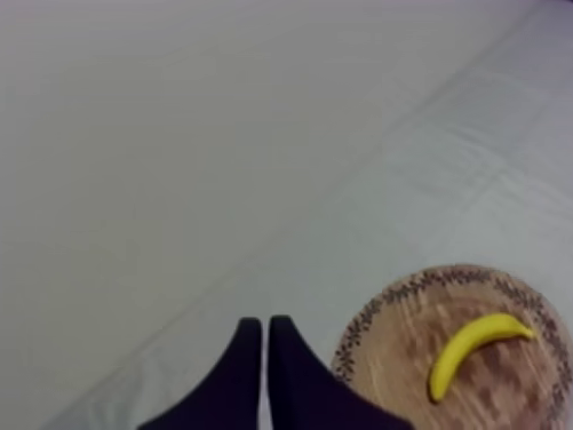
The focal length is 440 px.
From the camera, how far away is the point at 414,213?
2.264 ft

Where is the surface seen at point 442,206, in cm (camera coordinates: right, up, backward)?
(24.9, 1.4, -67.9)

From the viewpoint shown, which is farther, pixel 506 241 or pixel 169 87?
pixel 506 241

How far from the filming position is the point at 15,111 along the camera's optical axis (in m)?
0.40

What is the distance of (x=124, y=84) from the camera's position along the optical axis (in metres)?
0.46

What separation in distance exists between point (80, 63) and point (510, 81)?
761 mm

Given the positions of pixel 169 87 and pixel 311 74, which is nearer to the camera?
pixel 169 87

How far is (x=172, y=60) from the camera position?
0.48 m

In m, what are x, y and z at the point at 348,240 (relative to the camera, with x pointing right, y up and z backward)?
(0.099, -0.041, -0.707)

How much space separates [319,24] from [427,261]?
374 millimetres

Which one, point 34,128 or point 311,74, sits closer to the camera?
point 34,128

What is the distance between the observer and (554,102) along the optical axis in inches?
27.56

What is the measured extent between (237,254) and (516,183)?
46.0cm

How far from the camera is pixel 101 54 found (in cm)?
43.0

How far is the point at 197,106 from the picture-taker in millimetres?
527

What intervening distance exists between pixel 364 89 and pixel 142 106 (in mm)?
351

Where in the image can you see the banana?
[464, 339]

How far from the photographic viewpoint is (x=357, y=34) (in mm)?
620
